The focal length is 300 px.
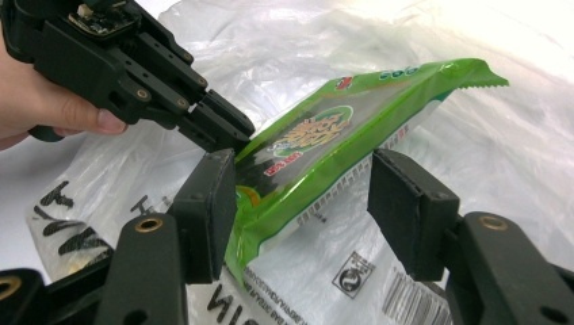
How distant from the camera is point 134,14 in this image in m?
0.179

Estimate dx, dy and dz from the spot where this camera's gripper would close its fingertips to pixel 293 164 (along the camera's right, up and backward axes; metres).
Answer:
(-0.006, 0.005, -0.027)

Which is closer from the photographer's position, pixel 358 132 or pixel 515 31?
pixel 358 132

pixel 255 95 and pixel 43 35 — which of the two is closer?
pixel 43 35

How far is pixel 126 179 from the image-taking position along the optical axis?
0.709 feet

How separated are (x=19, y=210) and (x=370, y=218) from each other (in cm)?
26.9

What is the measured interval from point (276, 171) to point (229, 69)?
16.5cm

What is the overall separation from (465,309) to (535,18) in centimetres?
28.7

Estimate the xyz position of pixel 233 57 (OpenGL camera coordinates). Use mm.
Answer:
(-51, 100, -281)

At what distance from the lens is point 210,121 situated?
0.177m

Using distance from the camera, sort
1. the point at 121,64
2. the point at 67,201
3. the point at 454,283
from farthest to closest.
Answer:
the point at 67,201, the point at 121,64, the point at 454,283

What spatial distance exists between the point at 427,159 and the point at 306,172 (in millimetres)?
106

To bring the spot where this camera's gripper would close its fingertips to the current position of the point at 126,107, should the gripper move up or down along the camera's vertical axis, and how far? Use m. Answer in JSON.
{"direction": "up", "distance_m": 0.035}

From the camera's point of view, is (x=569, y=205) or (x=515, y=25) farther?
(x=515, y=25)

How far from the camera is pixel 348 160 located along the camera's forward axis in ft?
0.408

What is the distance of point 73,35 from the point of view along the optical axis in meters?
0.140

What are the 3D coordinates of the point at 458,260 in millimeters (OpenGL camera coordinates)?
(39, -23, -67)

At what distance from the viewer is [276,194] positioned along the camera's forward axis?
122 mm

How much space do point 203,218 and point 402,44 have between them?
24.8cm

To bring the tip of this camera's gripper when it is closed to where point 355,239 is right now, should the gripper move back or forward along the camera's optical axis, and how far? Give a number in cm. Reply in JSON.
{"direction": "forward", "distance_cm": 5.8}

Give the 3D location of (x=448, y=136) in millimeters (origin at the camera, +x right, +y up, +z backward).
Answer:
(108, 17, -195)

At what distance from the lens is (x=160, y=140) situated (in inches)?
9.15

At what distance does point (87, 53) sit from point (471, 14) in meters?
0.295

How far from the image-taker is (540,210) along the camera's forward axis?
15.9 cm

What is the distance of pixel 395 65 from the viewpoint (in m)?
0.238

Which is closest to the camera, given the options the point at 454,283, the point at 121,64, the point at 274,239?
the point at 454,283

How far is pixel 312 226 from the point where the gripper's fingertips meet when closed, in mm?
75
